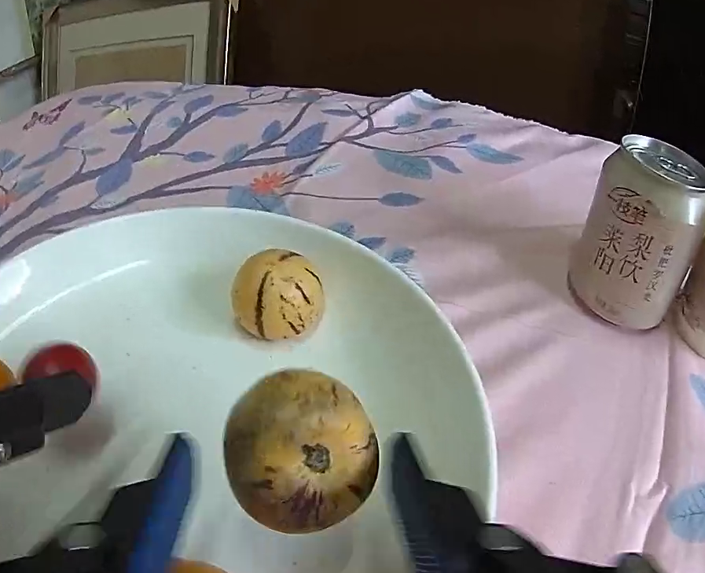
Operator: how far is point (x=380, y=315) from the striped pepino melon at (x=300, y=452) in real life
Give it in centimetres. Leave out the unit.
Robot: 11.4
Operator: Give me the depth of the striped pepino melon at (x=300, y=452). Give it in centimetres. Leave out the unit.
Robot: 9.5
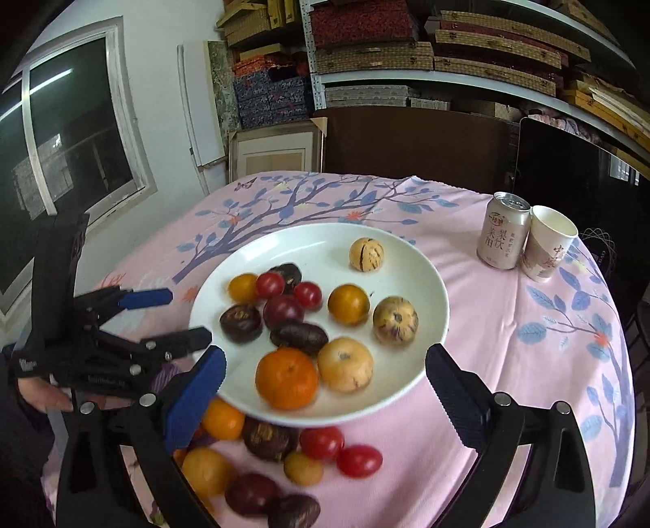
Operator: how far is the white plate at (x=423, y=276) from the pink tablecloth at (x=508, y=345) in real life
Give it in centimetres. Leave out the unit.
Robot: 11.9
Operator: Give me the depth of the white plate at (x=423, y=276). Give it in centimetres. Leave out the unit.
Robot: 25.1
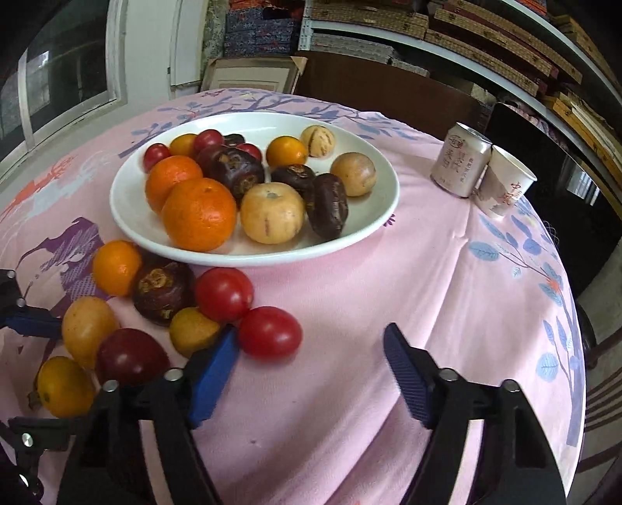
Operator: how far is the red tomato at (x=269, y=331) from point (x=276, y=350) in real life
Give it in centimetres. Leave out the unit.
Robot: 0.9
Operator: Give me the depth of the paper cup at (x=504, y=183). Give it in centimetres. Leave out the unit.
Robot: 20.8
